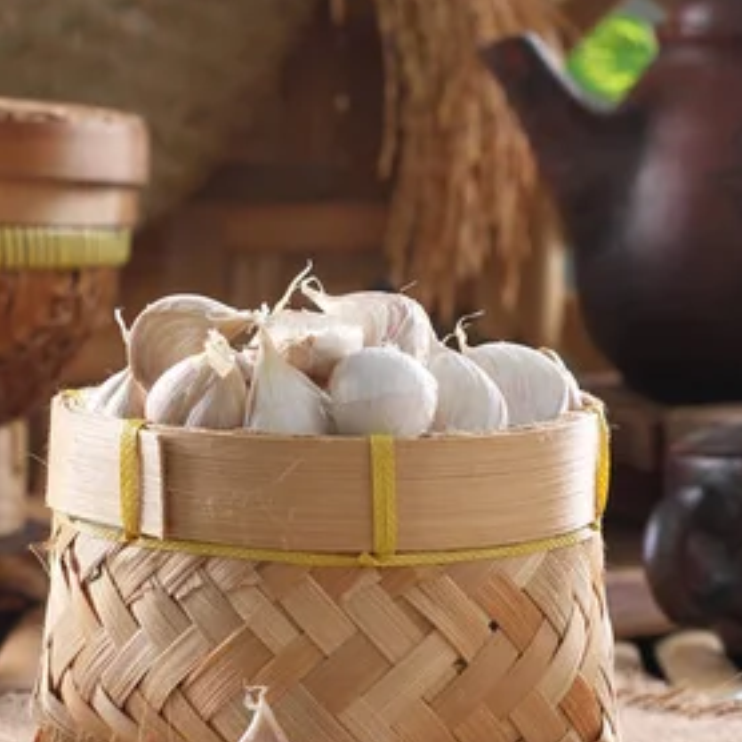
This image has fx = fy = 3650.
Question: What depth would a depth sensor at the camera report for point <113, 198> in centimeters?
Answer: 119.0 centimetres

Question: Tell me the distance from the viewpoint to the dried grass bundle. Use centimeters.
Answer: 136.0 centimetres

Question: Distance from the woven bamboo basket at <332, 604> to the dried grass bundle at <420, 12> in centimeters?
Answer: 56.8 centimetres

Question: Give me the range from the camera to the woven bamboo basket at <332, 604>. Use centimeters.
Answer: 83.1 centimetres

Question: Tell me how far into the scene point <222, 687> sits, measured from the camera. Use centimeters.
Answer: 83.6 centimetres

